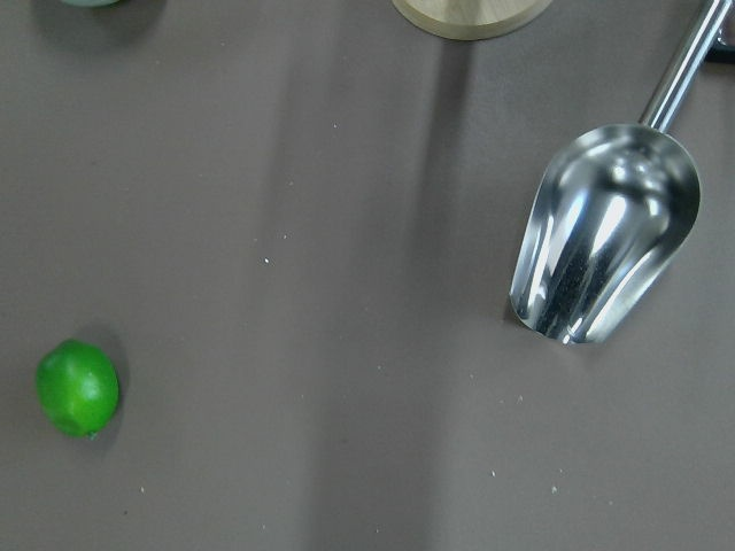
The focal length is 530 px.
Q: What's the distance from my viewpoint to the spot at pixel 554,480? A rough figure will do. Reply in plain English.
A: The depth is 36 cm.
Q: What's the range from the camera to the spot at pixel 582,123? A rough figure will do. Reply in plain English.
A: Looks like 39 cm.
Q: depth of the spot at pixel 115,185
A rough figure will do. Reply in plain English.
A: Estimated at 44 cm.
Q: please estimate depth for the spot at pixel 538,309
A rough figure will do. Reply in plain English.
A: Roughly 36 cm from the viewpoint.
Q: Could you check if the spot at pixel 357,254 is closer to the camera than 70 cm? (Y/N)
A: Y
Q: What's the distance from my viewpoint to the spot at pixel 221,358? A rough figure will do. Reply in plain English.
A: The spot at pixel 221,358 sits about 41 cm away.
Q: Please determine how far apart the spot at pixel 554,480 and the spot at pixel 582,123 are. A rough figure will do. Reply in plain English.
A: Roughly 25 cm in a straight line.
